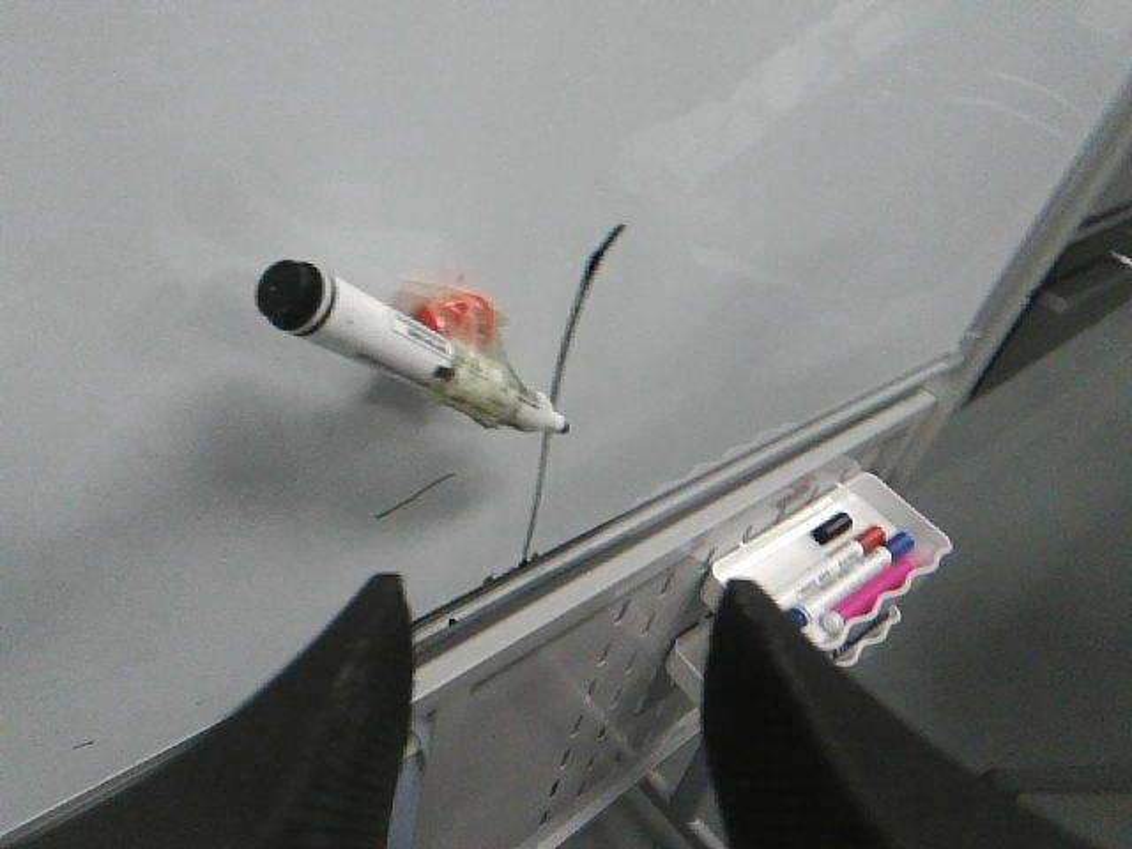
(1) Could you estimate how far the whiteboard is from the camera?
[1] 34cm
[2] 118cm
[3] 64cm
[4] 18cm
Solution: [1] 34cm
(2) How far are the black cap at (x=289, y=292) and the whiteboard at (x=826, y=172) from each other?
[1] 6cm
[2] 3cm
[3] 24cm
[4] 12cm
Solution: [3] 24cm
